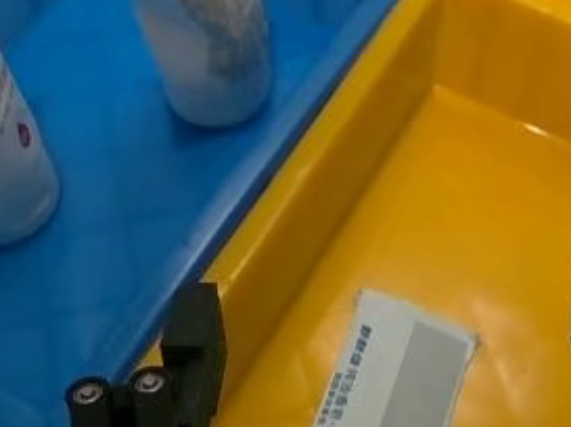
[INFO] the spot at [563, 379] camera depth: 30.0 centimeters
[INFO] the spot at [563, 174] camera depth: 34.2 centimeters
[INFO] the yellow tray at [534, 160] camera depth: 34.6 centimeters
[INFO] the spot at [410, 235] camera depth: 33.4 centimeters
